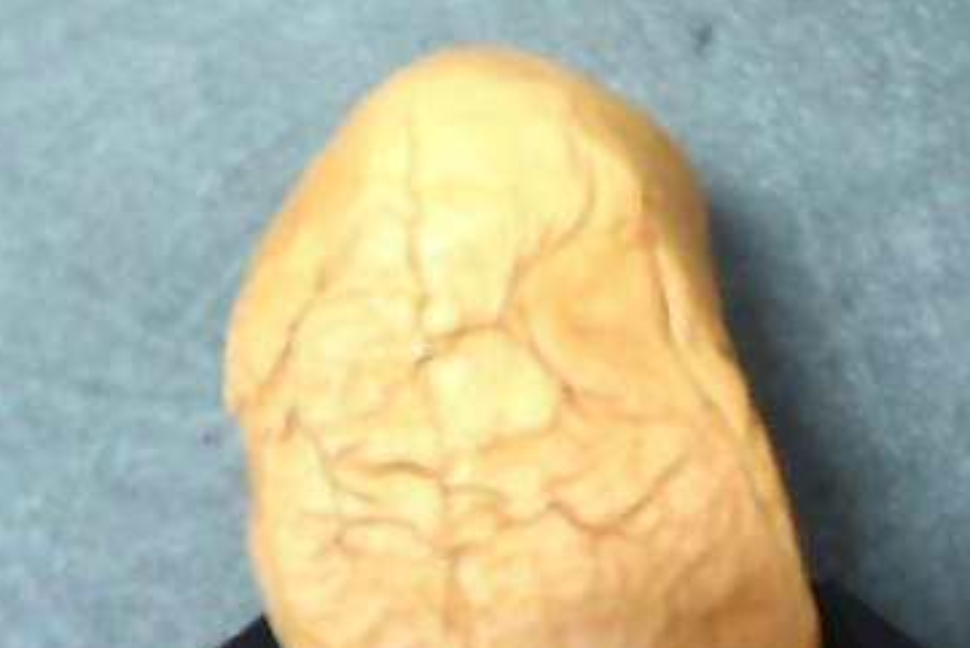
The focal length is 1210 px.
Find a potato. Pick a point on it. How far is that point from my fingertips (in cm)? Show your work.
Where the fingertips would meet: pixel (571, 628), depth: about 12.3 cm
Potato: pixel (525, 541), depth: about 9.4 cm
Ahead = object depth - fingertip depth = 9.4 - 12.3 = -2.9 cm
Right of the fingertips: about -0.4 cm
Down from the fingertips: about -1.4 cm
Distance = sqrt(ahead^2 + right^2 + down^2) = sqrt((-2.9)^2 + (-0.4)^2 + (-1.4)^2) = 3.2 cm
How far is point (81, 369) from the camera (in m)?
0.150
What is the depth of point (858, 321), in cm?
14.8
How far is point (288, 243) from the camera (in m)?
0.106
